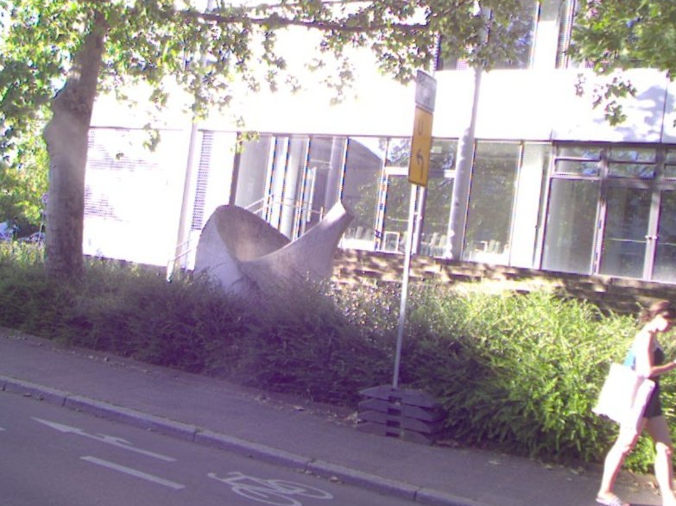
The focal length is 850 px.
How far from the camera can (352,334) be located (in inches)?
360

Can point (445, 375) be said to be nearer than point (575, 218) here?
Yes

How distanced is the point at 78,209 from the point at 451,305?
5.76 m

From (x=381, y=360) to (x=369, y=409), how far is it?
611mm

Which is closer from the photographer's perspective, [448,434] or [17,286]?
[448,434]

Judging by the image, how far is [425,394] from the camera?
28.0 feet

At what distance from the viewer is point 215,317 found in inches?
402

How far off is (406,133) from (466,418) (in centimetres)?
1548

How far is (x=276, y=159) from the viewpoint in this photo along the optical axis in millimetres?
27642

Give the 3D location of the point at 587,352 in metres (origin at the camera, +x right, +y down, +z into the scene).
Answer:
(2.35, 0.91, 8.33)

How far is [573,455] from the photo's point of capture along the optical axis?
814cm

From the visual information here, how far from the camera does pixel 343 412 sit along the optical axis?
9.26 meters

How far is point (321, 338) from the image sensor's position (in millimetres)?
9469

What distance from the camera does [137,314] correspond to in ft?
34.8

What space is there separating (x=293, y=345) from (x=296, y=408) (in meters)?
0.66

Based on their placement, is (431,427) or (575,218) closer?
(431,427)

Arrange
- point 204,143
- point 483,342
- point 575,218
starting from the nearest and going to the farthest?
1. point 483,342
2. point 575,218
3. point 204,143

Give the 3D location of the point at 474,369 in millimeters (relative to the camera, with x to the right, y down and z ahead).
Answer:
(1362, 1141, 8790)

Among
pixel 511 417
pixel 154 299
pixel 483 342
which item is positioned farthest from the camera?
pixel 154 299

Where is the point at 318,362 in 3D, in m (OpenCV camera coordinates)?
(-0.24, 1.17, 9.43)

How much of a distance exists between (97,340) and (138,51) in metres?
5.88

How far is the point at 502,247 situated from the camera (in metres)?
25.3

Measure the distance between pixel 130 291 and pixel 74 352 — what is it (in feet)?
3.75
